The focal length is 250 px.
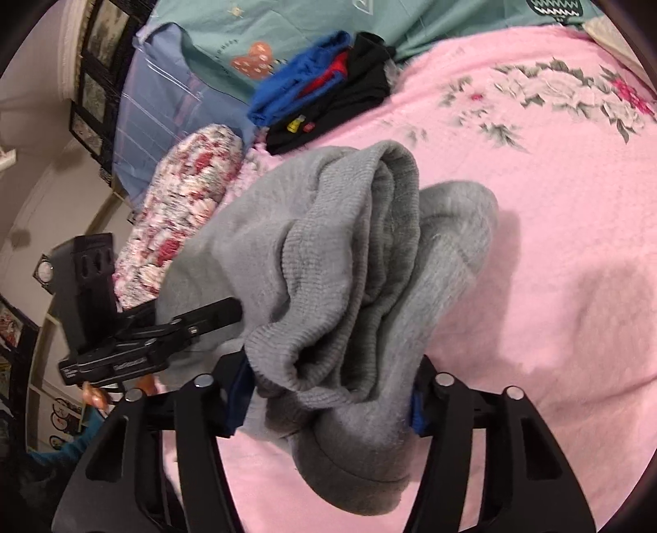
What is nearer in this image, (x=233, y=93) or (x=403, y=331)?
(x=403, y=331)

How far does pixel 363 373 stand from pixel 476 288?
0.107 m

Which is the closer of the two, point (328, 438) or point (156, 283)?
point (328, 438)

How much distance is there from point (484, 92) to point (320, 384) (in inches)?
14.08

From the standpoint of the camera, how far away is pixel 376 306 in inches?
3.85

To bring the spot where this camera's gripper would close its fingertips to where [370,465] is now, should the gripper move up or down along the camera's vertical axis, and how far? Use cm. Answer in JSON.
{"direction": "down", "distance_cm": 5.0}

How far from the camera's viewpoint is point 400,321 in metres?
0.094

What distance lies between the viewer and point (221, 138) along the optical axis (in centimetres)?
63.0

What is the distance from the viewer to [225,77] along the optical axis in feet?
1.814

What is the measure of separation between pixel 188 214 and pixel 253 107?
35.2 centimetres

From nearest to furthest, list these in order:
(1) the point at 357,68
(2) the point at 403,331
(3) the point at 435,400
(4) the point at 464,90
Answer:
(3) the point at 435,400
(2) the point at 403,331
(4) the point at 464,90
(1) the point at 357,68

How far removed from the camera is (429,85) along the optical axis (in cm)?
27.7

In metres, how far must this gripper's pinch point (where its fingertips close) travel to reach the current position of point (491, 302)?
0.107

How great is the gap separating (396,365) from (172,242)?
648mm

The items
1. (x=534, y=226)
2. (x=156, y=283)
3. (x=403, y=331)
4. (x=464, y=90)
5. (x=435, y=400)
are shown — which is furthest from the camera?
(x=156, y=283)

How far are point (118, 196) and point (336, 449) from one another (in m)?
2.713

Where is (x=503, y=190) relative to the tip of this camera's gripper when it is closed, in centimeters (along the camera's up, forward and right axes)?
(9.9, 3.5, 14.6)

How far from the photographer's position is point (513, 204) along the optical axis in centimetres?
15.3

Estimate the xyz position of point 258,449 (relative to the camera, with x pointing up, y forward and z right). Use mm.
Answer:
(-165, 178, -60)

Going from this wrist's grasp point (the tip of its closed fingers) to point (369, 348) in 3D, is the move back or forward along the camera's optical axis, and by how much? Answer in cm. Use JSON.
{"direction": "back", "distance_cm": 3.7}

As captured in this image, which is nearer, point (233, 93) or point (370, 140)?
point (370, 140)

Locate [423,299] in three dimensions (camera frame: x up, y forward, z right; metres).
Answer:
(-0.013, 0.095, 0.039)

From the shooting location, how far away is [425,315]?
93 mm

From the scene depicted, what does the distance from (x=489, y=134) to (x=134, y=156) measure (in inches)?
62.20

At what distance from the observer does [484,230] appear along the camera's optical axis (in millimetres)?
104

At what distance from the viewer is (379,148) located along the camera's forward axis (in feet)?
0.289

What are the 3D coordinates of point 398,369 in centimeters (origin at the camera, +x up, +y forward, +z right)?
(-3.9, 8.7, 2.8)
